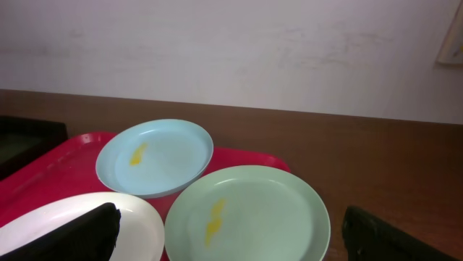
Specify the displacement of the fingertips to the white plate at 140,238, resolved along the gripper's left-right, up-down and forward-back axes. It's 10.4 cm left, 15.7 cm down and 12.3 cm forward.
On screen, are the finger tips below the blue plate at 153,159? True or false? True.
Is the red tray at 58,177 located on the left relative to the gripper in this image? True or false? True
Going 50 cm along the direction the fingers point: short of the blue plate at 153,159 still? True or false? False
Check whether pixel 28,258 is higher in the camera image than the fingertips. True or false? False.
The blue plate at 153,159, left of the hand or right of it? Left, judging by the image.
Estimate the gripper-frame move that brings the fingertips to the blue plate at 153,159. Using the gripper's own axes, the move from the fingertips to the blue plate at 153,159 is 13.1 cm left, 14.2 cm down and 27.0 cm forward.
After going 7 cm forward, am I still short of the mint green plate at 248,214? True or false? True
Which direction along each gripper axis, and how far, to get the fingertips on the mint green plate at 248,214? In the end effector's own frame, reaching the mint green plate at 248,214 takes a move of 2.3 cm right, 15.1 cm down and 15.5 cm forward.
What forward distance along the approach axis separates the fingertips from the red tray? That'd be 23.5 cm.
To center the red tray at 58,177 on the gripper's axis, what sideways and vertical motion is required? In the end effector's frame, pointing the fingers straight at the red tray at 58,177 calls for a shift of 27.6 cm left and 15.4 cm down.
